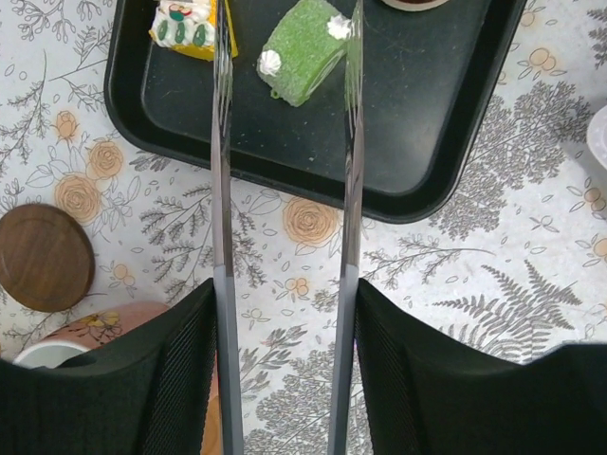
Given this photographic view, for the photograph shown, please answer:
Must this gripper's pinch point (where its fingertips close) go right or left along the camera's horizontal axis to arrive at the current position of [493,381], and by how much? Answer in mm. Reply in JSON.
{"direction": "right", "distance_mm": 28}

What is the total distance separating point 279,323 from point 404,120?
6.81 inches

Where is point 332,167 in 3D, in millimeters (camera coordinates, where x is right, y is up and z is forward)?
(20, 42, 284)

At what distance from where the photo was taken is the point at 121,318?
0.263 m

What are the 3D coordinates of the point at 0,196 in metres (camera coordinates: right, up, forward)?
(-0.244, 0.025, 0.321)

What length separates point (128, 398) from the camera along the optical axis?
0.207ft

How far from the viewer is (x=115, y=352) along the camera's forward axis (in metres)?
0.079

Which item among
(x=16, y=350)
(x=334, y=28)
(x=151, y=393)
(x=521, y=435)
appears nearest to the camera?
(x=521, y=435)

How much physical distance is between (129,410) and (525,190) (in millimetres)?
279

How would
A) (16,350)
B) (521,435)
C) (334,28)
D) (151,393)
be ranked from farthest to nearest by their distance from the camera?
(16,350) > (334,28) > (151,393) > (521,435)

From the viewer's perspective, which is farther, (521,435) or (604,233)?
(604,233)

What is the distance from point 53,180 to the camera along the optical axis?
12.31 inches

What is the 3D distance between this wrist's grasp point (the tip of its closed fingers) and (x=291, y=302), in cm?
16.3

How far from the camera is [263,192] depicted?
295mm

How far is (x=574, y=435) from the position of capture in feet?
0.130

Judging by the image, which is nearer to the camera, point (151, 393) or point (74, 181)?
point (151, 393)

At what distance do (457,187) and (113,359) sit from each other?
0.228 meters

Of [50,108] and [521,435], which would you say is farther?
[50,108]

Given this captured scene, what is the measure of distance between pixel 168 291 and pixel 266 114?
157mm

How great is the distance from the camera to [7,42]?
0.972 ft

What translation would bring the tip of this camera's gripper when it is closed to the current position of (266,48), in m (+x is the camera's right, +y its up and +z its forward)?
(-0.016, 0.123, 0.085)

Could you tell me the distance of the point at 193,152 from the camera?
0.276m

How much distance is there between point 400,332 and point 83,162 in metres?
0.295

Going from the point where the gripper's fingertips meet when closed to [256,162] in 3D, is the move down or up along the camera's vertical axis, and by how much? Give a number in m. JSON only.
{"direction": "up", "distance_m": 0.065}

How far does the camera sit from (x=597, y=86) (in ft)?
0.843

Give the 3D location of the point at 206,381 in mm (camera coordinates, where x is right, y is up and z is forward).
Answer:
(-29, -45, 118)

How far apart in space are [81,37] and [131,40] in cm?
5.0
